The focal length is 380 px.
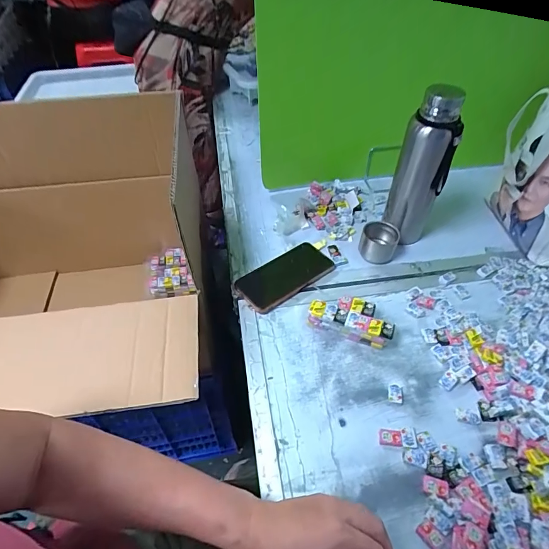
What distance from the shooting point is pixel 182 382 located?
46.2cm

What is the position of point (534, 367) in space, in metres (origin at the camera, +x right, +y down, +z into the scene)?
(0.345, 0.123, 0.500)

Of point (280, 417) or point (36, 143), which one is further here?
point (36, 143)

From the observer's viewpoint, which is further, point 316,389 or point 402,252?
point 402,252

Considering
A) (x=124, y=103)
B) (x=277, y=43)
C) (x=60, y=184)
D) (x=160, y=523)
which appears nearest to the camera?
(x=160, y=523)

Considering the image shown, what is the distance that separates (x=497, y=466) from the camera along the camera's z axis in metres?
0.439

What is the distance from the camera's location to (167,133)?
2.201 ft

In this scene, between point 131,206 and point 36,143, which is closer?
point 36,143

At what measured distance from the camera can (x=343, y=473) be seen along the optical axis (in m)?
0.445

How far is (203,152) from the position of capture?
1.079m

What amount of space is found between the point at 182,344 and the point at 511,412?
1.394ft

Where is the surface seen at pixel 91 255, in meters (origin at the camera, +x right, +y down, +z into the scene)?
(-0.454, -0.046, 0.935)

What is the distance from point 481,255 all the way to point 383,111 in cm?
33.7

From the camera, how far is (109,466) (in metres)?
0.336

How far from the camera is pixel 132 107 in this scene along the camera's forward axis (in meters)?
0.604

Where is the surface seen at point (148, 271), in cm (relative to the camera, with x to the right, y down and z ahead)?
(-30.1, -0.8, 90.3)

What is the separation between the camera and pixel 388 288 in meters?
0.635

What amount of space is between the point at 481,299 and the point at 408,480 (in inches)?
12.56

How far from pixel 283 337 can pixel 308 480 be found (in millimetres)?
197

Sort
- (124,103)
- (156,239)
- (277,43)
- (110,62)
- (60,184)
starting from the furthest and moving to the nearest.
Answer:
(110,62)
(156,239)
(60,184)
(124,103)
(277,43)

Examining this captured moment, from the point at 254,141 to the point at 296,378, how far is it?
0.637 metres

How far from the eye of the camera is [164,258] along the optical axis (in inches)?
35.37

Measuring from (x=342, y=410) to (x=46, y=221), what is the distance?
74.8cm
